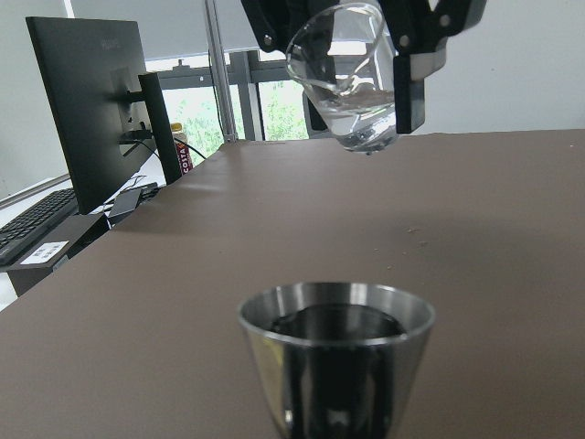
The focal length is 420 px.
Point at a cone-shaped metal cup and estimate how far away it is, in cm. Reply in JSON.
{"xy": [338, 347], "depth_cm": 8.4}
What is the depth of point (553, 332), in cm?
41.2
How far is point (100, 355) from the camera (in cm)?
44.8
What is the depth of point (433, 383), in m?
0.370
